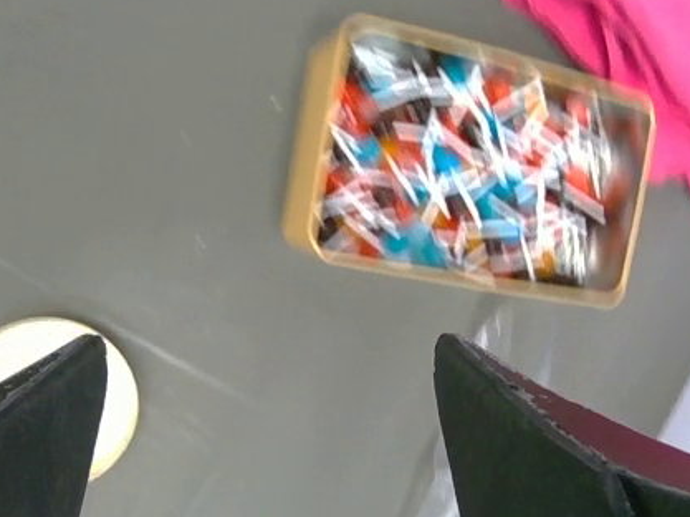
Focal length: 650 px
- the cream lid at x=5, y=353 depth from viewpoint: 316 mm
